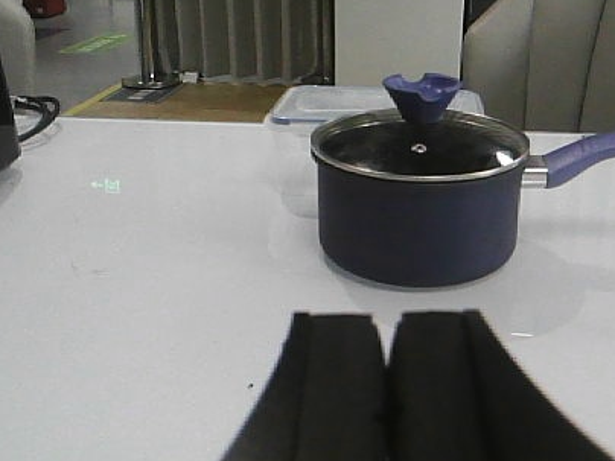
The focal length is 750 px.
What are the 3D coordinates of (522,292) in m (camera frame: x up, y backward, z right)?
(-0.046, -0.546, 0.158)

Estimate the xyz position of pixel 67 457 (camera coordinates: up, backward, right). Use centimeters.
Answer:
(-11.5, -41.0, -12.1)

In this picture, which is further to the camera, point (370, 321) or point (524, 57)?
point (524, 57)

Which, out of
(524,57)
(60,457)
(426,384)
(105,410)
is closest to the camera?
(426,384)

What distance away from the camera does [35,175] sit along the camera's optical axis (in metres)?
0.780

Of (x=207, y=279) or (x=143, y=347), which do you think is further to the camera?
(x=207, y=279)

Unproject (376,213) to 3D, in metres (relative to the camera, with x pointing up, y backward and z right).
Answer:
(0.012, -0.533, 0.049)

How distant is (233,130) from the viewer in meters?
0.916

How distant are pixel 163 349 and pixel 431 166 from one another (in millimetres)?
216

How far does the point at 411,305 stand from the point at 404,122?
0.151 metres

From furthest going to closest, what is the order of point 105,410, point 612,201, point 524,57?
1. point 524,57
2. point 612,201
3. point 105,410

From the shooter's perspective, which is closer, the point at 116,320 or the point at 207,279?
the point at 116,320

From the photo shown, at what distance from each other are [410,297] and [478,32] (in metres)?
1.118

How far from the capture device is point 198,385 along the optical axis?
0.459 metres

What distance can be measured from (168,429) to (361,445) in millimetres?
357

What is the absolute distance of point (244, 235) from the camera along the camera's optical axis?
645mm

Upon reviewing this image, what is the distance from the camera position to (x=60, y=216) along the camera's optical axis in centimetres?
68.8

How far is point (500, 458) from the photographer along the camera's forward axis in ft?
0.273

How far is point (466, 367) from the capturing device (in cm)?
10.2

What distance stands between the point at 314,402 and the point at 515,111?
1.583 m

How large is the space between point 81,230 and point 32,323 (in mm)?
147

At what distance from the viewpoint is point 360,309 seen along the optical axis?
528 millimetres

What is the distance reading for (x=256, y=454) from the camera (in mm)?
86
